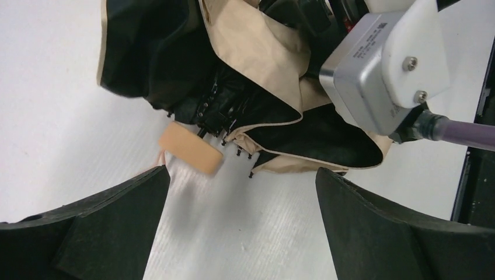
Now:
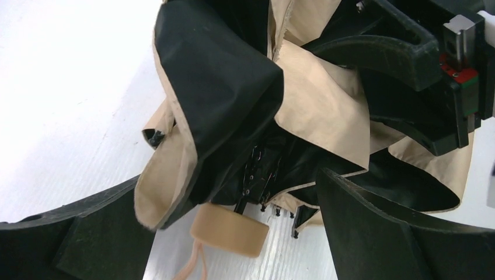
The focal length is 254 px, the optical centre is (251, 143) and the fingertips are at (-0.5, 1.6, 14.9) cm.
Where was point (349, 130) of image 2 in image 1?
[279, 72]
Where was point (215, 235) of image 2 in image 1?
[176, 148]
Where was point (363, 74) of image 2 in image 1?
[309, 38]
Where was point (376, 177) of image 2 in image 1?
[320, 132]
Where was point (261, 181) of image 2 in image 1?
[219, 115]
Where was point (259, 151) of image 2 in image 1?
[216, 87]
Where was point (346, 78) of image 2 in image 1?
[288, 35]
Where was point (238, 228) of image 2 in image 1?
[195, 146]
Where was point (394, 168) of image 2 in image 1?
[343, 129]
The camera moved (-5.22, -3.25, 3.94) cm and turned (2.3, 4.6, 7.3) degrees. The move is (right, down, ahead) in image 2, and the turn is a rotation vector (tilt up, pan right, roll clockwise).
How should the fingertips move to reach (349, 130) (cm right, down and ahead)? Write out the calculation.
In image 1: (279, 72)
Lens distortion: small
Corrected for the turn = (279, 72) rotated by (-2.3, -4.6, -7.3) degrees = (250, 81)
Disparity in x = 250 - 349 = -99 px
Pixels from centre = 250 - 251 = -1 px
Depth = (focal length · move right - pixels from centre · move ahead) / disparity = (254 · (-5.22) - (-1) · 3.94) / (-99) = (-1325.88 - (-3.94)) / (-99) = -1321.94 / (-99) = 13.4 cm
Right of the camera = (x - centre x) · depth / focal length = (349 - 251) · 13.4 / 254 = 5.2 cm
Down from the camera = (y - centre y) · depth / focal length = (130 - 143) · 13.4 / 254 = -0.7 cm
Offset = (right, down, depth) - fingertips = (5.2, -0.7, 13.4) - (-0.5, 1.6, 14.9) = (5.7, -2.3, -1.5) cm
Between the fingers? no
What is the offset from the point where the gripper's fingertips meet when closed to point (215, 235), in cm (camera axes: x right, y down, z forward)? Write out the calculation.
In image 1: (176, 148)
Lens distortion: small
Corrected for the turn = (176, 148) rotated by (-2.3, -4.6, -7.3) degrees = (155, 170)
Disparity in y = 170 - 235 = -65 px
Pixels from centre = 170 - 143 = 27 px
Depth = (focal length · move down - pixels from centre · move ahead) / disparity = (254 · (-3.25) - 27 · 3.94) / (-65) = (-825.5 - 106.38) / (-65) = -931.88 / (-65) = 14.3 cm
Right of the camera = (x - centre x) · depth / focal length = (215 - 251) · 14.3 / 254 = -2.0 cm
Down from the camera = (y - centre y) · depth / focal length = (235 - 143) · 14.3 / 254 = 5.2 cm
Offset = (right, down, depth) - fingertips = (-2.0, 5.2, 14.3) - (-0.5, 1.6, 14.9) = (-1.5, 3.6, -0.6) cm
Between the fingers? maybe
